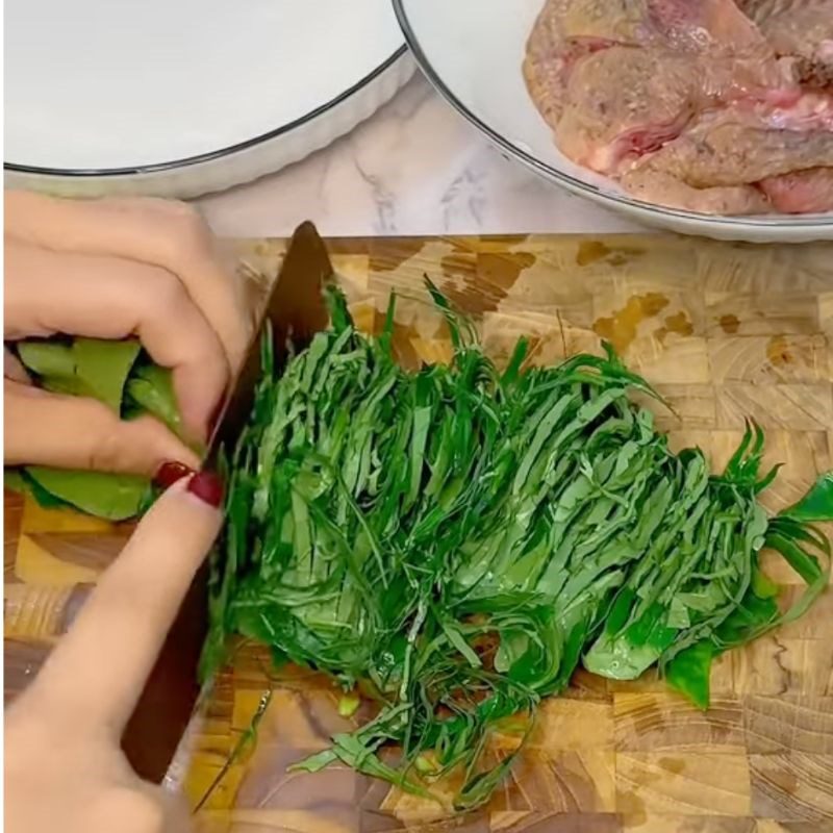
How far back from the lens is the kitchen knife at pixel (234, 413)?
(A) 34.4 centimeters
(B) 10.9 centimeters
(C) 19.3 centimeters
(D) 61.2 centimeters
D
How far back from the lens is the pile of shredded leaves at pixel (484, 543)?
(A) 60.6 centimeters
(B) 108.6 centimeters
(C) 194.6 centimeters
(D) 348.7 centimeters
A
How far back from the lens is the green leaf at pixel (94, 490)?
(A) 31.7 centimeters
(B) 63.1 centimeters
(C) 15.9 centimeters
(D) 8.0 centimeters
B
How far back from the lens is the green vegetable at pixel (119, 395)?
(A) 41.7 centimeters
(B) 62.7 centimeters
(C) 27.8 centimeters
B
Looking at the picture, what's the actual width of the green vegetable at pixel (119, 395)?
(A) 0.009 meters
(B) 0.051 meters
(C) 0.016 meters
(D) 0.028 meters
B
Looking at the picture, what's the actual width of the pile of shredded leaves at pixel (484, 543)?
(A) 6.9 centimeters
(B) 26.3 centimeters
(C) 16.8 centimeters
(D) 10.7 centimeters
C
